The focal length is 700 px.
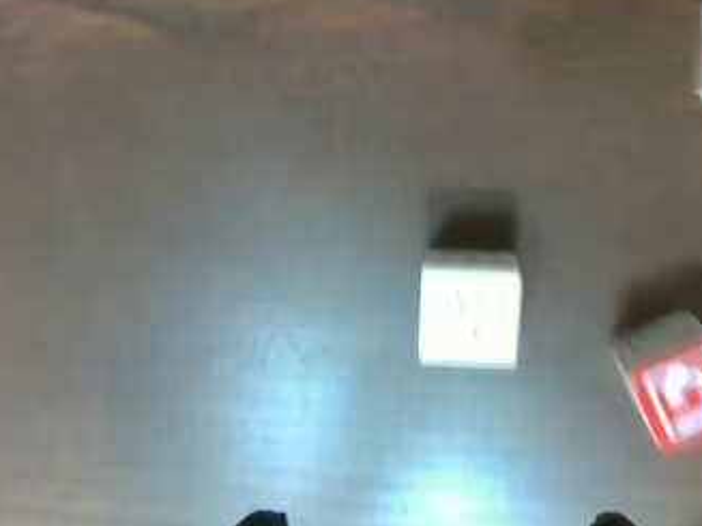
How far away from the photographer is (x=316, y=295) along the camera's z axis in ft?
0.819

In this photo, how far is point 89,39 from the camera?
24.3cm

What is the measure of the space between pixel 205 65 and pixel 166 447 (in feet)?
0.460

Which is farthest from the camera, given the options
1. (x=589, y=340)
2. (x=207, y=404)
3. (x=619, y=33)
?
(x=207, y=404)

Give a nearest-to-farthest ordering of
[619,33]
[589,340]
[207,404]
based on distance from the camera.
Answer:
[619,33] → [589,340] → [207,404]

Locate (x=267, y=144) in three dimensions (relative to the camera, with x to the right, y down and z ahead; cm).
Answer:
(-2.7, -3.9, 24.1)

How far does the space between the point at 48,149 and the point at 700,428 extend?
0.236 meters

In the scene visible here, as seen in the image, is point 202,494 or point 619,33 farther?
point 202,494

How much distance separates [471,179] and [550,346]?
0.215 ft

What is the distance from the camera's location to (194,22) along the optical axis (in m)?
0.237

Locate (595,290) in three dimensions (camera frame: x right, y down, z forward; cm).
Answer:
(8.5, 1.0, 23.4)

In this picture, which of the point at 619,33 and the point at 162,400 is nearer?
the point at 619,33

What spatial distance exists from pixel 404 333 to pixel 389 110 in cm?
7.7

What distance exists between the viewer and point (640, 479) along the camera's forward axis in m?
0.246

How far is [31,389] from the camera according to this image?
27.4cm

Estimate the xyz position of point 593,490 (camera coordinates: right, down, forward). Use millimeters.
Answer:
(91, 85, 249)

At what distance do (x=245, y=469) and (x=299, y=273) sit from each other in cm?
8.0

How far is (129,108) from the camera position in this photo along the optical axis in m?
0.246

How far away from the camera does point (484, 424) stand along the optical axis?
0.250 metres

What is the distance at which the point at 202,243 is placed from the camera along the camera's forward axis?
0.252 metres

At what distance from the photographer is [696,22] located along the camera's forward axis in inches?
8.38

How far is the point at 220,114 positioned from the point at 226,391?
0.325ft

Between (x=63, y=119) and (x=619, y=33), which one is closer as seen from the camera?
(x=619, y=33)
